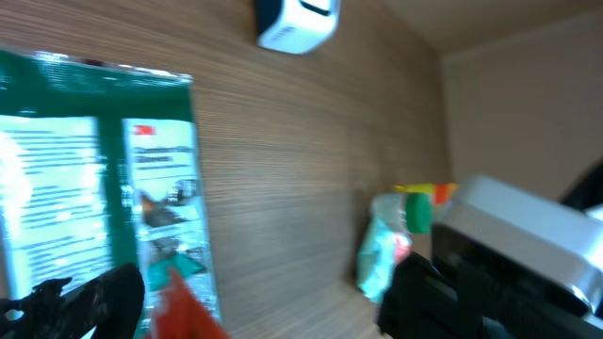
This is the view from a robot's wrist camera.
<question>How far must I translate sideways so my jaws align with the green packet (metres)?</question>
<answer>0.135 m to the left</answer>
<question>Along the approach axis only, how far from the fingertips to the green packet (metres)?</question>
<answer>About 0.103 m</answer>
